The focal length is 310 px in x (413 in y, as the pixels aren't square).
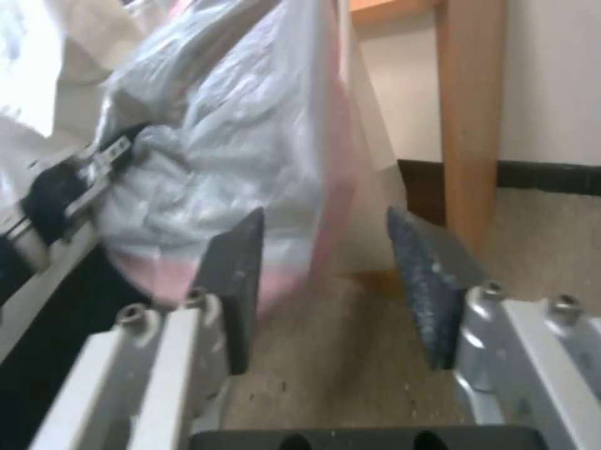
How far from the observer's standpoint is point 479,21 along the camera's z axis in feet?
1.346

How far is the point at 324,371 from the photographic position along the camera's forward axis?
0.626 m

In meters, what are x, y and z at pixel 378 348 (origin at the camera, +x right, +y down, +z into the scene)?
(0.156, 0.190, 0.612)

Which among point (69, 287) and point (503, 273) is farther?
point (503, 273)

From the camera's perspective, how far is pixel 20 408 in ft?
1.123

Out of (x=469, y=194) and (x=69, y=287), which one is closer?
(x=69, y=287)

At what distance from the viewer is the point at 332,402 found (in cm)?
58.7

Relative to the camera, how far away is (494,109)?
0.570 m

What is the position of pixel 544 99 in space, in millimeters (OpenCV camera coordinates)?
(476, -181, 590)

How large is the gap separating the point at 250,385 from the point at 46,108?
20.06 inches

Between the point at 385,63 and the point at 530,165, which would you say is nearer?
the point at 385,63

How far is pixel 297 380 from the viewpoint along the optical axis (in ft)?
2.072

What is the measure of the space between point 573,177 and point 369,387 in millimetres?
539

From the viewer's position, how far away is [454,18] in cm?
32.8

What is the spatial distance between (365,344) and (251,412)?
258mm

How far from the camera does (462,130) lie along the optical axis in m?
0.406

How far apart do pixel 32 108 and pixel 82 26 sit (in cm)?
9.3

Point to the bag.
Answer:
(219,144)
